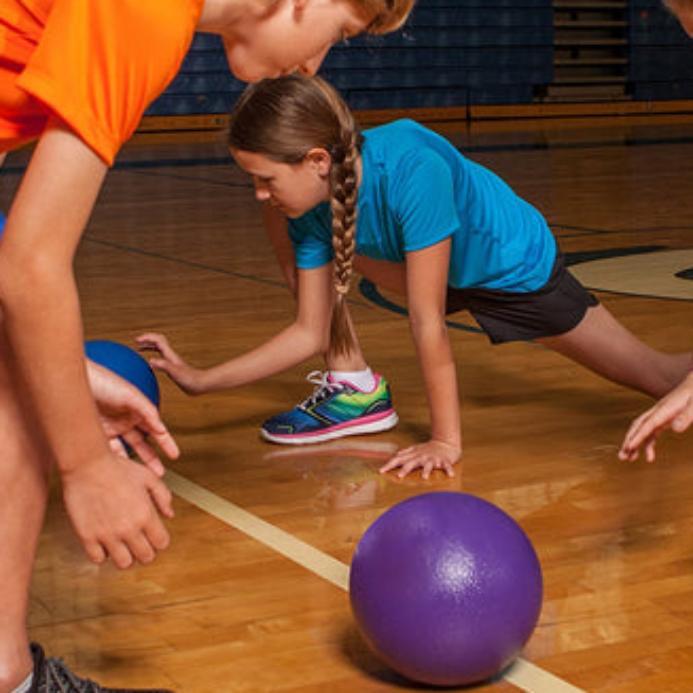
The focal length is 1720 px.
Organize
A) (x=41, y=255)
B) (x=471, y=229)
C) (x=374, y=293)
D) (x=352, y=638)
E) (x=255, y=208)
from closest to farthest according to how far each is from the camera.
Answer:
1. (x=41, y=255)
2. (x=352, y=638)
3. (x=471, y=229)
4. (x=374, y=293)
5. (x=255, y=208)

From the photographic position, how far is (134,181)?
442 inches

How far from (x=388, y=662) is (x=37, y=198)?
3.14 ft

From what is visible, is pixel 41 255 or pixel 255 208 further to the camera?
pixel 255 208

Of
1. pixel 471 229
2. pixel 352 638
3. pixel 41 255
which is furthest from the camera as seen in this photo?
pixel 471 229

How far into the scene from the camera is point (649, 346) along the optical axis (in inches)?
173

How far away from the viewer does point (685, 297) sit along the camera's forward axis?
5.57 m

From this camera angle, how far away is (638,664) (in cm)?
242

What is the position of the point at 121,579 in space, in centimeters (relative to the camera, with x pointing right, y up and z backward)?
(-37, -39, -292)

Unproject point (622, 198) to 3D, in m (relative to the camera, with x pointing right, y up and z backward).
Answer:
(1.48, 0.80, -9.12)

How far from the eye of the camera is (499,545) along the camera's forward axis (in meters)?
2.36

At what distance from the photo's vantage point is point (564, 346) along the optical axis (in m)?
4.00

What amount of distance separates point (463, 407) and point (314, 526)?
1084 mm

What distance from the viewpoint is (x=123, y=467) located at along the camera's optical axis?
6.05 ft

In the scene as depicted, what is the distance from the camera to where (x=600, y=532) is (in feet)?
10.1

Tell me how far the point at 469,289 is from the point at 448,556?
1.59 meters

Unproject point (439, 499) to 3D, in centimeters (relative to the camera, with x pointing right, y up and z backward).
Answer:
(13, -22, -245)

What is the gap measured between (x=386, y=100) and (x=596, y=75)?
2.69 metres

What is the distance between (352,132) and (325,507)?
0.73 m

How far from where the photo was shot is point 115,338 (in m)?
4.97

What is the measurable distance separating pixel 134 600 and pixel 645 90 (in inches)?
660

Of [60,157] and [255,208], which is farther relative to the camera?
[255,208]

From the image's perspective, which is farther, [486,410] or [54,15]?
[486,410]
